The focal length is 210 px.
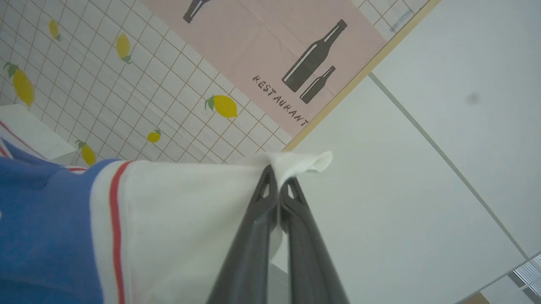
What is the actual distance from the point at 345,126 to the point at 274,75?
12.77 inches

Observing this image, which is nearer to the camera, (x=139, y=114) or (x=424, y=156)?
(x=139, y=114)

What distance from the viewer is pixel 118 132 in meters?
0.569

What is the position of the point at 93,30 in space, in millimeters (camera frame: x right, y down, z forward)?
(-430, -293, 484)

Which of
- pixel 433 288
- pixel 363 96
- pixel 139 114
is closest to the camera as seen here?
pixel 139 114

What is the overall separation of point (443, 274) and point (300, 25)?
1.139m

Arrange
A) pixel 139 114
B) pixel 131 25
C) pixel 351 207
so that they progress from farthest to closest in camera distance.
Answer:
pixel 351 207 → pixel 139 114 → pixel 131 25

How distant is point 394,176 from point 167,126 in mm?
755

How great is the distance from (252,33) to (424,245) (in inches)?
39.00

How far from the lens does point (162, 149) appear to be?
575 millimetres

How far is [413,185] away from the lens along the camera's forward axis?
74.2 cm

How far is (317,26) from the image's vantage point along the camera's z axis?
45.0 cm

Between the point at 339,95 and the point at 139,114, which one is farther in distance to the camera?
the point at 139,114

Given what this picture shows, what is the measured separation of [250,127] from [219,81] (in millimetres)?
133

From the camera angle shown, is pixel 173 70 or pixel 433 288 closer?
pixel 173 70

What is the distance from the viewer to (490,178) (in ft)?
2.334

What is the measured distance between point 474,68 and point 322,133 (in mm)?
487

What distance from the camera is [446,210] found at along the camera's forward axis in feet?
2.514

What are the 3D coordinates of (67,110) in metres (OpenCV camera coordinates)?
(-0.568, -0.114, 0.559)

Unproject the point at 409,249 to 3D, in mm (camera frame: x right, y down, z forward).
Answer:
(566, 403, 837)

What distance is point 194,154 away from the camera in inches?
22.54

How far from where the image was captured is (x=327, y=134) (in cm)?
70.1

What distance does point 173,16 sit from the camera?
0.463 m
